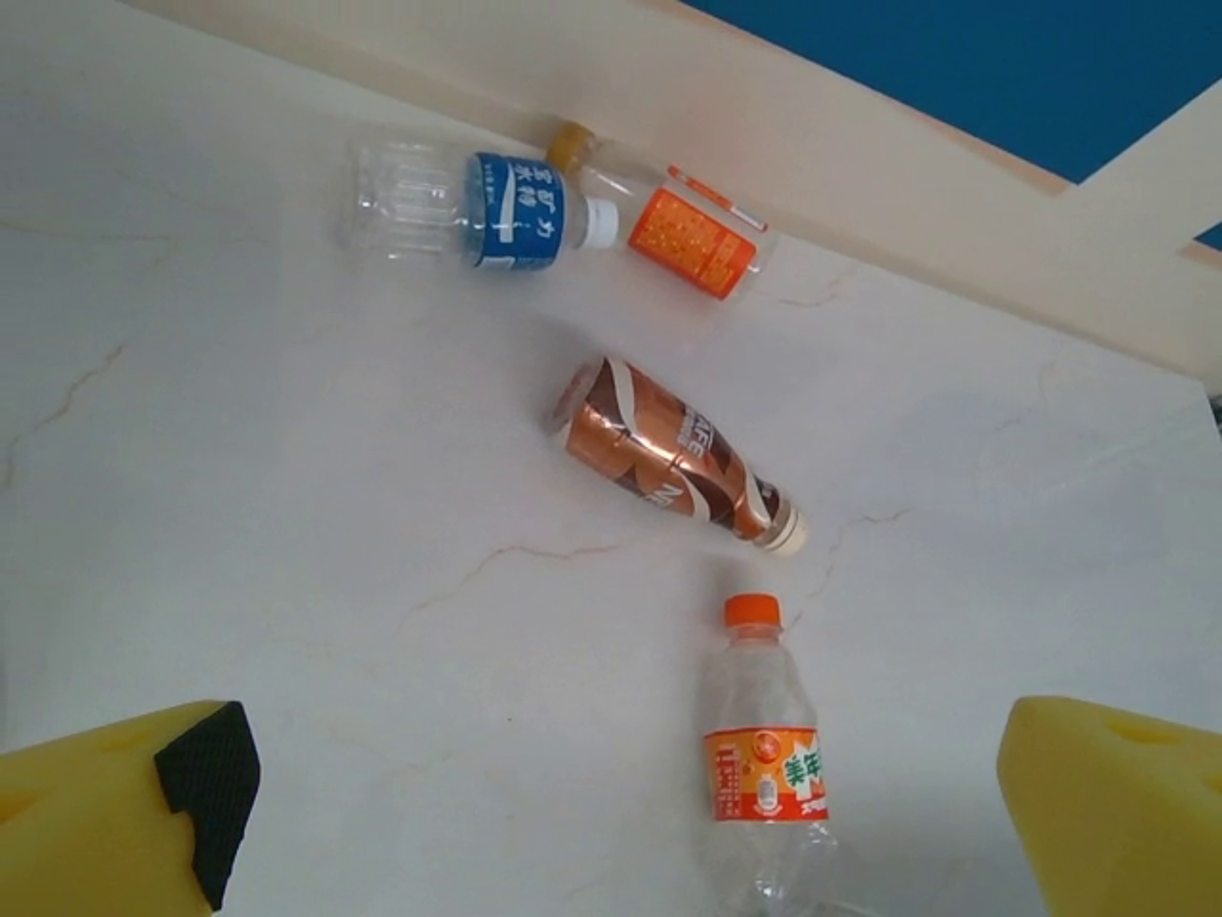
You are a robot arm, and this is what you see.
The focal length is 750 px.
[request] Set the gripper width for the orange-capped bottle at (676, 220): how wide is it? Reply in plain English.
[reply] From the image, the width of the orange-capped bottle at (676, 220) is estimated at 5.8 cm.
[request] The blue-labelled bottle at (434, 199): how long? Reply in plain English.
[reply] Tip to tip, the blue-labelled bottle at (434, 199) measures about 15.5 cm.
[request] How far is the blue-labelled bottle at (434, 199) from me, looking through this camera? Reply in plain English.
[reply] The z-distance from the camera to the blue-labelled bottle at (434, 199) is 40.8 cm.
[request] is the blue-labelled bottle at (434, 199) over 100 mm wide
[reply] no
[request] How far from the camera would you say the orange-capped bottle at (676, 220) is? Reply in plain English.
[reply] In this image, the depth of the orange-capped bottle at (676, 220) is roughly 47.3 cm.
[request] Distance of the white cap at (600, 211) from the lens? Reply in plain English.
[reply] The range from the camera to the white cap at (600, 211) is 45.9 cm.
